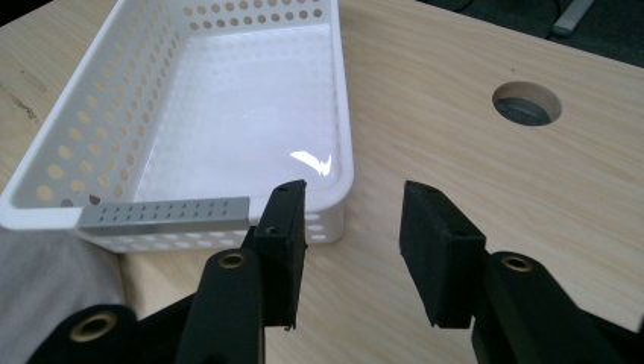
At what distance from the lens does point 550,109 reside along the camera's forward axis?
0.868 ft

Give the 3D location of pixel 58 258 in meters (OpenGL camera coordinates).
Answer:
(-0.171, -0.050, -0.213)

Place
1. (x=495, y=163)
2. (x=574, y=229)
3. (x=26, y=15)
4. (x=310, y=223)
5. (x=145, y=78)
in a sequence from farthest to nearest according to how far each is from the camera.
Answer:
(x=26, y=15)
(x=145, y=78)
(x=495, y=163)
(x=574, y=229)
(x=310, y=223)

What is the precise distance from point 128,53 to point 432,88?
0.247 meters

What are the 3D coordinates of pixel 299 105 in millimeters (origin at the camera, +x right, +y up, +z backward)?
(-18, 65, -280)

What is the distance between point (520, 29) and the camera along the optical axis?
1319mm

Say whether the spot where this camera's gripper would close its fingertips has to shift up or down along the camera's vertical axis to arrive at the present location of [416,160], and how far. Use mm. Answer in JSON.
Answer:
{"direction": "up", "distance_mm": 22}

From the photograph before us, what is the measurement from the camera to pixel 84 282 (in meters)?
0.200

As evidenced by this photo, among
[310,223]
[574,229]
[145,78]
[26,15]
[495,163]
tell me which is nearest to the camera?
[310,223]

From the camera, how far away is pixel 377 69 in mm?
294

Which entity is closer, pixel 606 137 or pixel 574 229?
pixel 574 229

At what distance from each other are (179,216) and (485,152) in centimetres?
20.4

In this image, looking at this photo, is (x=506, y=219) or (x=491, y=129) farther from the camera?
(x=491, y=129)

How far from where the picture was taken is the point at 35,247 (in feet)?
0.699

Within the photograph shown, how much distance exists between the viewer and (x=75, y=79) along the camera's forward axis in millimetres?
214

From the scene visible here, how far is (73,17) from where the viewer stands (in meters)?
0.404

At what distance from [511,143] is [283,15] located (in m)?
0.243

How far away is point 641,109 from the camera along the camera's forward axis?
0.790 ft

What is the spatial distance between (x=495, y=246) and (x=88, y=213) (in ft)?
0.735

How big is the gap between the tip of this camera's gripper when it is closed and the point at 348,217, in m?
0.108

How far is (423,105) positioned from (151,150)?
0.224 metres

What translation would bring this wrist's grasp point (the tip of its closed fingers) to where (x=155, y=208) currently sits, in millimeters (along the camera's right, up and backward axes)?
(-89, -6, -47)

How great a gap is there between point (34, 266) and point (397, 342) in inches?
8.91

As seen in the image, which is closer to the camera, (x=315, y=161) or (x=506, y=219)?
(x=506, y=219)

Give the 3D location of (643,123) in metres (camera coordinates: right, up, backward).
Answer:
(0.229, 0.042, -0.234)

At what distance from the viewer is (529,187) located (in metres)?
0.217

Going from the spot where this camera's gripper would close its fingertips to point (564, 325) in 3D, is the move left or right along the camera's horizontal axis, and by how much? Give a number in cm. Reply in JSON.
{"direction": "right", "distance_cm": 3.0}
